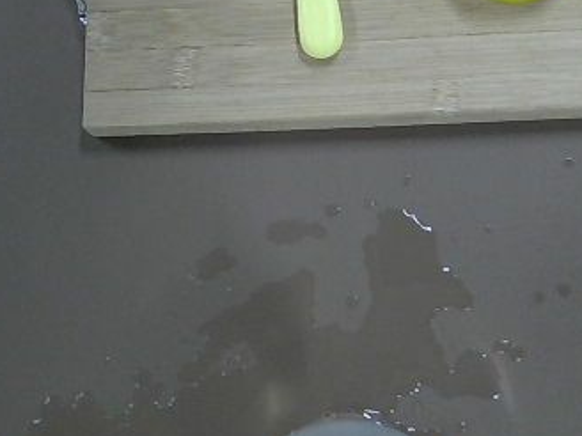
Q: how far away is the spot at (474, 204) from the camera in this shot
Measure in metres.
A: 0.416 m
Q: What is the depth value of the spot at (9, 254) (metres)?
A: 0.428 m
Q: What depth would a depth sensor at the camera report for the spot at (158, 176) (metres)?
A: 0.430 m
